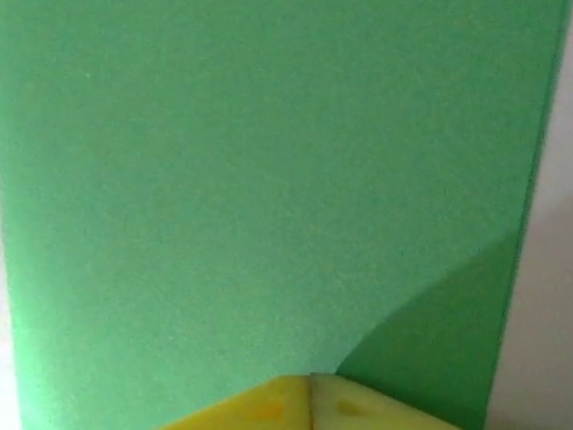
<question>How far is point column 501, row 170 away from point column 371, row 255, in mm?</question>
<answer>Roughly 21 mm.</answer>
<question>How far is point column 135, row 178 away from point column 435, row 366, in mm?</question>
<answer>Roughly 56 mm.</answer>
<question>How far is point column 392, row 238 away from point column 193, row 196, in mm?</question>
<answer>Roughly 34 mm.</answer>
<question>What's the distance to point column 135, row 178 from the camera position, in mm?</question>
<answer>The depth is 105 mm.</answer>
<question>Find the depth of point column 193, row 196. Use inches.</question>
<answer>I'd say 3.9 in.</answer>
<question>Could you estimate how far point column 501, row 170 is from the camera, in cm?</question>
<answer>6.9 cm from the camera.</answer>
